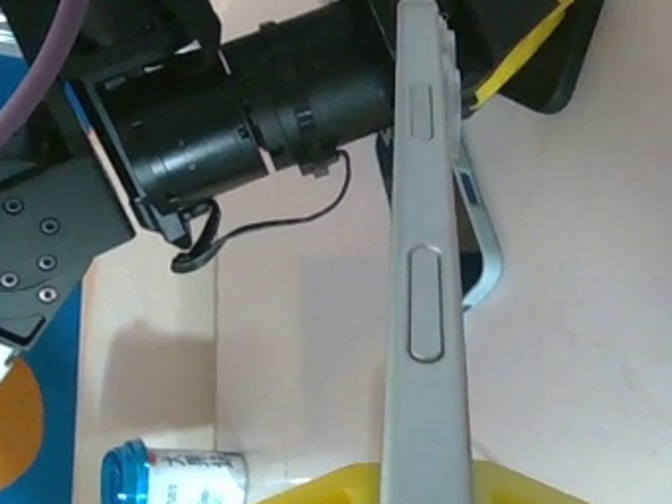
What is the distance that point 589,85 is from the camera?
330mm

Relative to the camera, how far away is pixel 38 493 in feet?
2.66

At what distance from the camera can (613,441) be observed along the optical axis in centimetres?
30.6

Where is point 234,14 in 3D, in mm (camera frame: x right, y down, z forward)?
(-111, -264, 869)

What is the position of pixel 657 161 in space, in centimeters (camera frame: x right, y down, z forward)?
(12.6, -3.6, 29.2)

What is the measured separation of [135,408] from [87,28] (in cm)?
65.4

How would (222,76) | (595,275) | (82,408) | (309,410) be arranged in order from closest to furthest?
1. (222,76)
2. (595,275)
3. (309,410)
4. (82,408)

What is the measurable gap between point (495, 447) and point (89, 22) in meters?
0.26

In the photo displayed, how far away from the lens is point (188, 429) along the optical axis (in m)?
0.88

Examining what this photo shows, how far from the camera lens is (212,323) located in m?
0.92

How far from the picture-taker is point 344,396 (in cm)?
54.5

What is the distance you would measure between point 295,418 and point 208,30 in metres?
0.40

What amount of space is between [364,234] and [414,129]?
1.391ft

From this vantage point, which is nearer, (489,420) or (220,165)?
(220,165)

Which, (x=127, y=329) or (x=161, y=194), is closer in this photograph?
(x=161, y=194)

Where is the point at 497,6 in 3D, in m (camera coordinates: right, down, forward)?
(0.061, -0.093, 0.287)

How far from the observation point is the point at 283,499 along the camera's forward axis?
0.08 meters

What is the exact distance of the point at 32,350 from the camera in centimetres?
84.0

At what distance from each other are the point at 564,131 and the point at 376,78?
99 millimetres

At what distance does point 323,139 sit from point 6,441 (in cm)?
63.5

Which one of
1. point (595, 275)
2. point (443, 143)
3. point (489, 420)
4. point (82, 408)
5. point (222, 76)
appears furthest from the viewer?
point (82, 408)

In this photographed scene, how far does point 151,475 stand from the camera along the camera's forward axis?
680 millimetres
